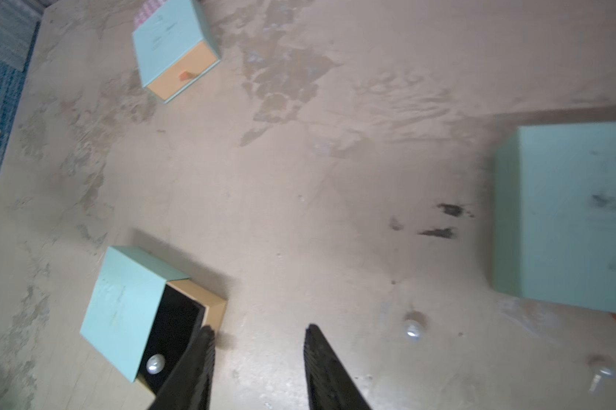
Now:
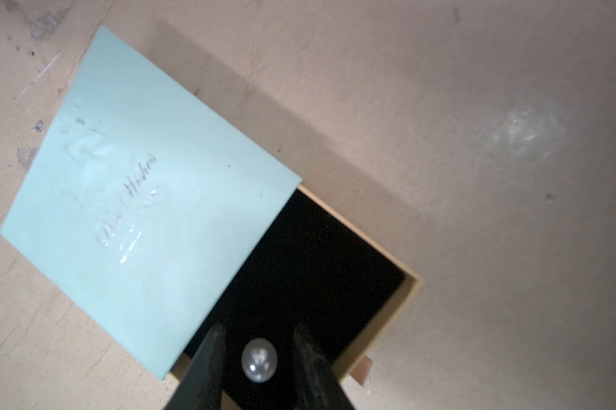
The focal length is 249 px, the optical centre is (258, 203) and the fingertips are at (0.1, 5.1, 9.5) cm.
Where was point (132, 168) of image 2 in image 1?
[118, 292]
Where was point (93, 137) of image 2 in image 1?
[107, 284]
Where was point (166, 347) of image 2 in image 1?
[133, 365]
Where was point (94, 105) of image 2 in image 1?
[107, 272]
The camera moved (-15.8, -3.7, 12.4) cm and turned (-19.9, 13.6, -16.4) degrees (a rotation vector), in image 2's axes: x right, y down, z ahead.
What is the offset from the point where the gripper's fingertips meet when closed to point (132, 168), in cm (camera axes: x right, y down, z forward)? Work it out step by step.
In image 1: (118, 292)
Lens distortion: small
Without the rotation = (118, 292) rotated by (19.9, -13.6, 16.4) degrees = (23, 153)
Parallax in x = 23 − 132 = -109 px
Pixels from centre = 23 − 258 = -235 px
Depth = (focal length × move right − pixels from centre × move ahead) ÷ parallax = (249 × (-15.8) − (-235) × 12.4) ÷ (-109) = (-3934.2 − (-2914)) ÷ (-109) = -1020.2 ÷ (-109) = 9.4 cm
Right of the camera = (x − centre x) × depth ÷ focal length = (132 − 258) × 9.4 ÷ 249 = -4.8 cm
Down from the camera = (y − centre y) × depth ÷ focal length = (168 − 203) × 9.4 ÷ 249 = -1.3 cm
Offset = (right, down, depth) − fingertips = (-4.8, -1.3, 9.4) − (0.1, 5.1, 9.5) = (-4.9, -6.4, -0.1) cm
Would closing now pinch that exact spot? no
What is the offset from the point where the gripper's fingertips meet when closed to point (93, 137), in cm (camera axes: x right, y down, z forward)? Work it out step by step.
In image 1: (107, 284)
Lens distortion: small
Without the rotation = (107, 284) rotated by (19.9, -13.6, 16.4) degrees = (8, 140)
Parallax in x = 8 − 93 = -85 px
Pixels from centre = 8 − 258 = -250 px
Depth = (focal length × move right − pixels from centre × move ahead) ÷ parallax = (249 × (-15.8) − (-250) × 12.4) ÷ (-85) = (-3934.2 − (-3100)) ÷ (-85) = -834.2 ÷ (-85) = 9.8 cm
Right of the camera ≈ -6.5 cm
Down from the camera ≈ -2.4 cm
Offset = (right, down, depth) − fingertips = (-6.5, -2.4, 9.8) − (0.1, 5.1, 9.5) = (-6.6, -7.5, 0.3) cm
Would closing now pinch that exact spot? no
